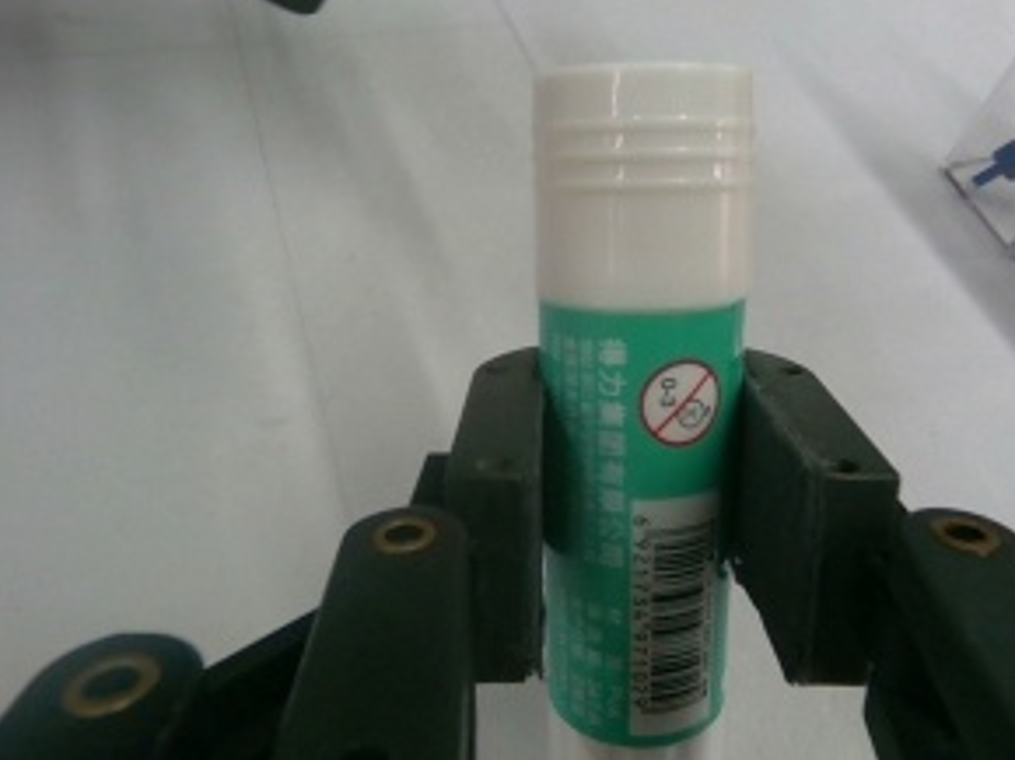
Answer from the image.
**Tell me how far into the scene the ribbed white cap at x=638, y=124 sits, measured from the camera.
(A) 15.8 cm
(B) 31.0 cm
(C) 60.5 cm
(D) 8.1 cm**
(D) 8.1 cm

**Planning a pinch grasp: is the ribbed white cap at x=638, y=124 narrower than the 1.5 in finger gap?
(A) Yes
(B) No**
(A) Yes

